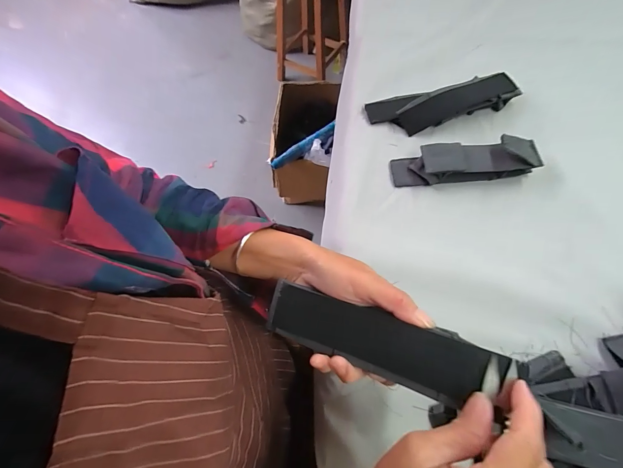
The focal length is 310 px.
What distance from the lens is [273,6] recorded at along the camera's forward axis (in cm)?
150.0

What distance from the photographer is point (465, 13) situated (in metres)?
0.616

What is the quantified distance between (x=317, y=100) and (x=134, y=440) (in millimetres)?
1281

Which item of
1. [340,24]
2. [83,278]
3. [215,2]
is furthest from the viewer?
[215,2]

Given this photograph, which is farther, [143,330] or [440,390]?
[440,390]

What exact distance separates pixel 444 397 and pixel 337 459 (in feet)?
0.478

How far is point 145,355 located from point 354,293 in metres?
0.148

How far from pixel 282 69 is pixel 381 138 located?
51.15 inches

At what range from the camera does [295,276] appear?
11.22 inches

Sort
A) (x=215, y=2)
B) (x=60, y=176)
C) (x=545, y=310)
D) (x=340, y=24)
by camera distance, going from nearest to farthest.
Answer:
(x=60, y=176) < (x=545, y=310) < (x=340, y=24) < (x=215, y=2)

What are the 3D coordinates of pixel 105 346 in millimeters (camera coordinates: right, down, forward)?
(-109, 59, 165)

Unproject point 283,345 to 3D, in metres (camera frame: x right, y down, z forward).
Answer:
(-0.037, 0.144, 0.403)

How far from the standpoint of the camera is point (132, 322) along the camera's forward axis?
0.580 ft

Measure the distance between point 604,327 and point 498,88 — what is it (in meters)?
0.348

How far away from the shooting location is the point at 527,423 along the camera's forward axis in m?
0.180

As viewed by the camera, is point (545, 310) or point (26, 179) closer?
point (26, 179)

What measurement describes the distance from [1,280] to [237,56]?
76.78 inches

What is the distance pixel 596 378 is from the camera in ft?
1.009

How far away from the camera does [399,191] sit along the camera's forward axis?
42.7cm

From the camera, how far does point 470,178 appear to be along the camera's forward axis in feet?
1.413

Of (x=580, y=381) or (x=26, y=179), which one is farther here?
(x=580, y=381)

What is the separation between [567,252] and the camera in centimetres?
37.2

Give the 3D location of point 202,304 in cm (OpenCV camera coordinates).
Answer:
(-7.5, 4.8, 21.5)
